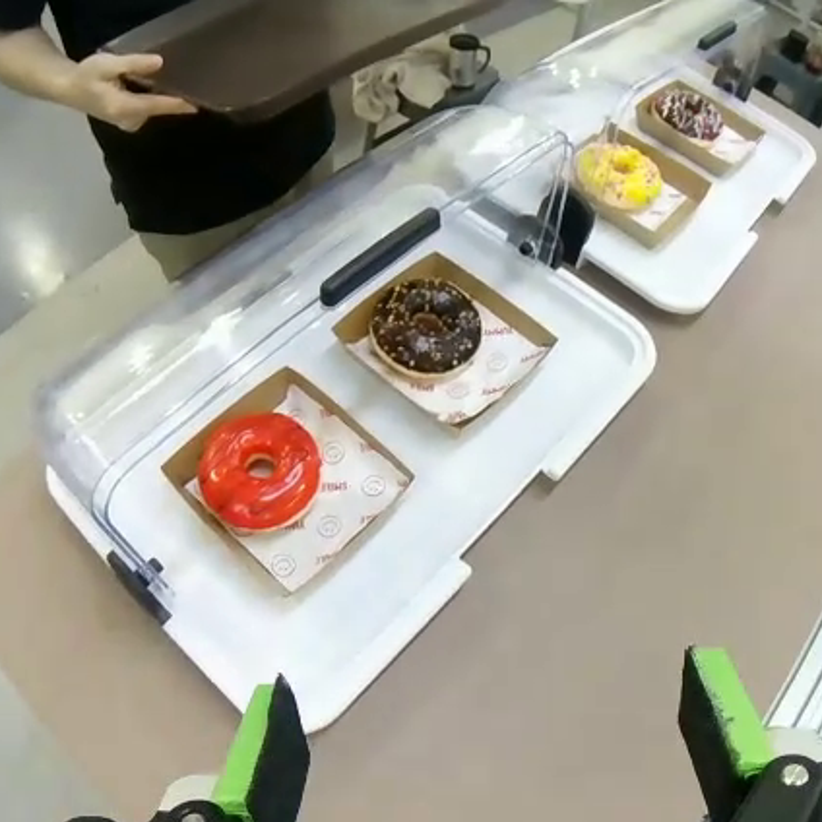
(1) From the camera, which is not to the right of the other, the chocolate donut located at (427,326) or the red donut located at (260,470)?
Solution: The red donut.
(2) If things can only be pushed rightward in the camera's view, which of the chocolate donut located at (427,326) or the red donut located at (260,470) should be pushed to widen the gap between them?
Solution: The chocolate donut.
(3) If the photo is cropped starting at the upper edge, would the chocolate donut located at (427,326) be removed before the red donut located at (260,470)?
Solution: Yes.
